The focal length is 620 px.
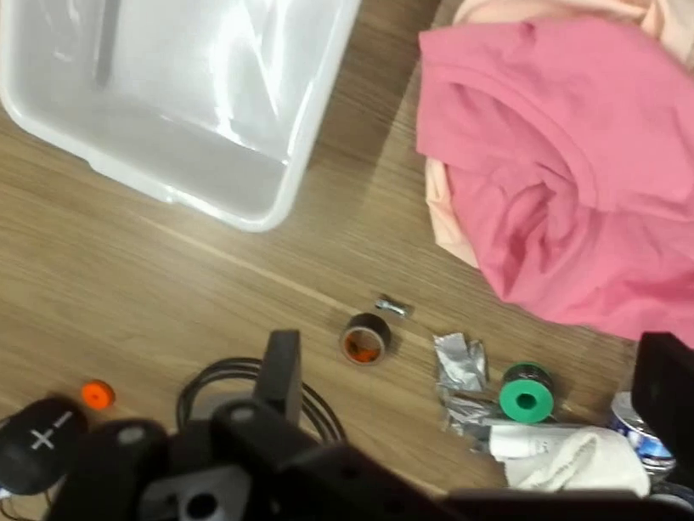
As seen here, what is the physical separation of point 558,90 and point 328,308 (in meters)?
0.319

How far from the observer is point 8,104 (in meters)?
0.525

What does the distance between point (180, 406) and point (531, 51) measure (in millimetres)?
568

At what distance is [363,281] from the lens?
24.48 inches

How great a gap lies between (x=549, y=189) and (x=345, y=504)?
0.454 metres

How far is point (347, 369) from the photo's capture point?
673mm

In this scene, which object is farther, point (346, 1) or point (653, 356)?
point (346, 1)

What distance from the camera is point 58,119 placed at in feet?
1.777

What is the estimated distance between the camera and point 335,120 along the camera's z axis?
559 millimetres

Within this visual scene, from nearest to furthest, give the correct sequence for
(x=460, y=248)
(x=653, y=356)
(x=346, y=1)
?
(x=653, y=356) → (x=346, y=1) → (x=460, y=248)

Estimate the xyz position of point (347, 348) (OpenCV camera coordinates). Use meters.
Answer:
(0.000, 0.089, 0.632)

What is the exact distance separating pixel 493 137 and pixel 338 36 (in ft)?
0.461

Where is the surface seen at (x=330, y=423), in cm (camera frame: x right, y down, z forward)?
(-1.8, 18.5, 70.5)

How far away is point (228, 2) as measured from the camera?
1.766 feet

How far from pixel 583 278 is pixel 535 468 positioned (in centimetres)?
23.1

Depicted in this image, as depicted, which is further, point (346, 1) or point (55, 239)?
point (55, 239)

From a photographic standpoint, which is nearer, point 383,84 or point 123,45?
point 383,84

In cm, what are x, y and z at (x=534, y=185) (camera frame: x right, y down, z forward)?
(14.9, -5.9, 49.3)

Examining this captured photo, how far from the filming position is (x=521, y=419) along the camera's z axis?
24.11 inches

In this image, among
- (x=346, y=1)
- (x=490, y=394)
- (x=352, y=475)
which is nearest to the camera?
(x=352, y=475)

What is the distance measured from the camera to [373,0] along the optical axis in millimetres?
508

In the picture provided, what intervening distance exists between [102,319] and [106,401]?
12.0 centimetres

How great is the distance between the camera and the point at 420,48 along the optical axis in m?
0.514
